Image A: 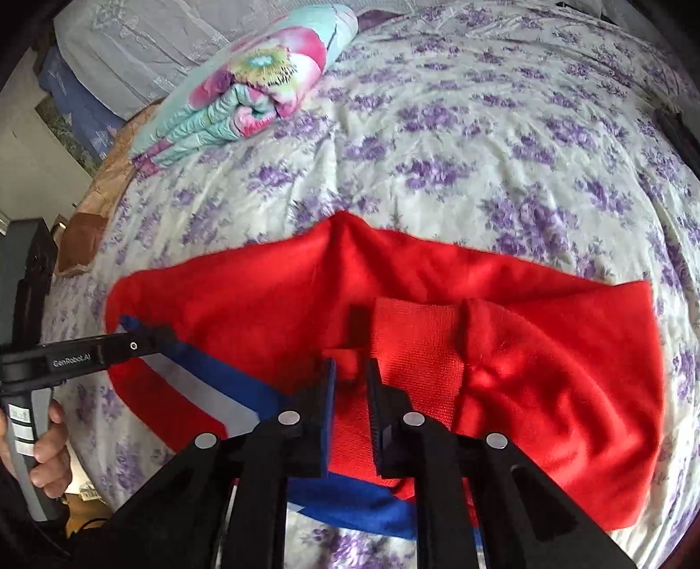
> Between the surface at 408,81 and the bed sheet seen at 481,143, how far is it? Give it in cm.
18
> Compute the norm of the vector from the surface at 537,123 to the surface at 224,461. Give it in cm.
34
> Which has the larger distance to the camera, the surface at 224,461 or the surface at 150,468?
surface at 150,468
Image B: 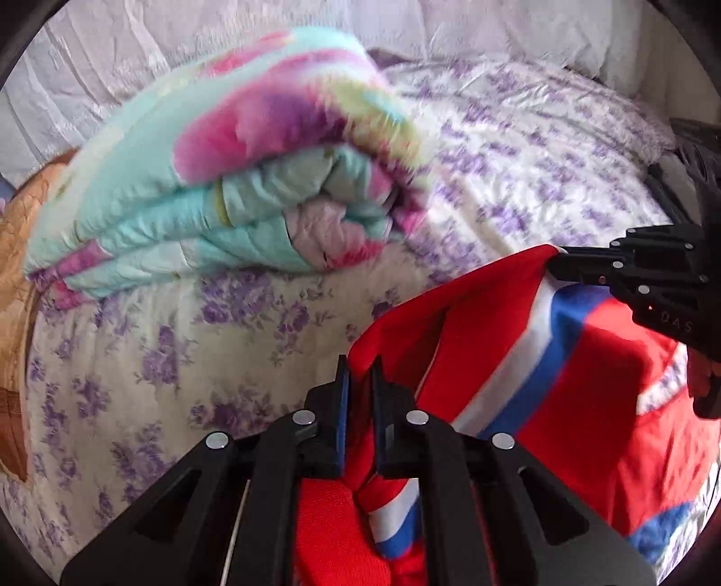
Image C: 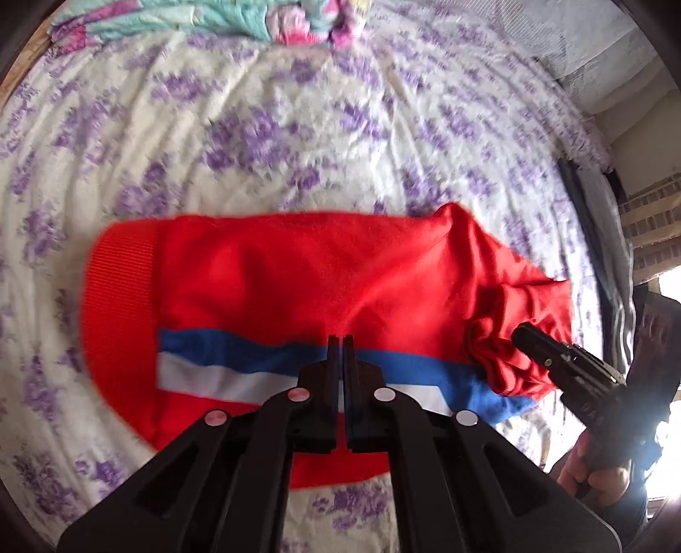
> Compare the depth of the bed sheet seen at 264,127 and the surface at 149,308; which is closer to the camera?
surface at 149,308
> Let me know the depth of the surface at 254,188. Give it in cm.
15
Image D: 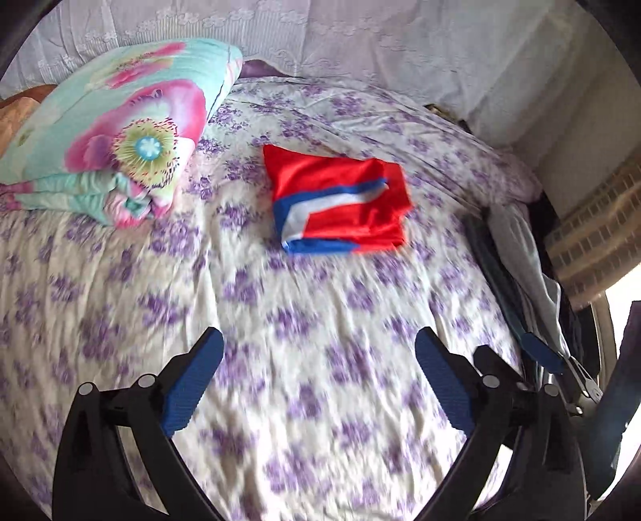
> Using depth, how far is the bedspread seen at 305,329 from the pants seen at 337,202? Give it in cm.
18
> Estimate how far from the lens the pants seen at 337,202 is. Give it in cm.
35
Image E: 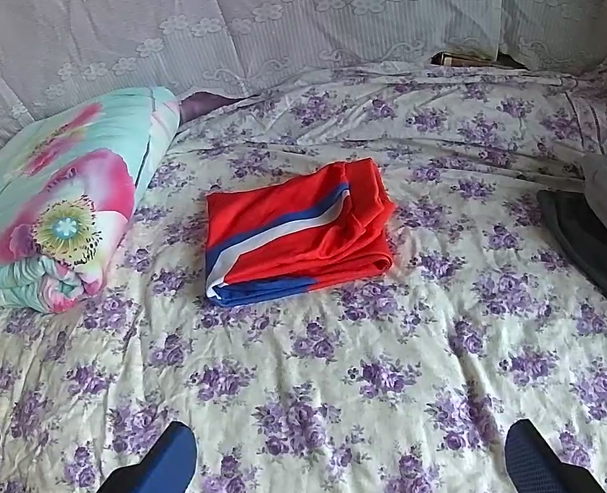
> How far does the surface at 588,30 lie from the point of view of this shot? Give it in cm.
53
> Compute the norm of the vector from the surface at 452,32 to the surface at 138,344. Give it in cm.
64
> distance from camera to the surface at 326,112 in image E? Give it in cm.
64
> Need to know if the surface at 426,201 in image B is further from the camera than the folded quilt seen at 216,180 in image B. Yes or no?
yes
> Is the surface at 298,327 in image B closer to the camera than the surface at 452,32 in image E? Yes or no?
yes
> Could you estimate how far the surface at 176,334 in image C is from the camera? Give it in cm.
9
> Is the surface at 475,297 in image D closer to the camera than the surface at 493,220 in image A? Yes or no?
no
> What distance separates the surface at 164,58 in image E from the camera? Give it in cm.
67
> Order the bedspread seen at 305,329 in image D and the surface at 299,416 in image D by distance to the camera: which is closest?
surface at 299,416 in image D
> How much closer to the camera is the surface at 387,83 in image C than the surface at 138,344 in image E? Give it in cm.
20
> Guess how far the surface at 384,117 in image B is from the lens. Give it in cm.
13
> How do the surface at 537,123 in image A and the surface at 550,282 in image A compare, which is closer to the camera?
surface at 550,282 in image A
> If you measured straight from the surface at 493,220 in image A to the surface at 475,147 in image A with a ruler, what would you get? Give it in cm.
8
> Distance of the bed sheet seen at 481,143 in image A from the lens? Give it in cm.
20
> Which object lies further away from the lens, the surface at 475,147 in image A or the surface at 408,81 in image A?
surface at 408,81 in image A
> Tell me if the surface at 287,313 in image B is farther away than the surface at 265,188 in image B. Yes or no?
yes
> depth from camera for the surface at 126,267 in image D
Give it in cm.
23
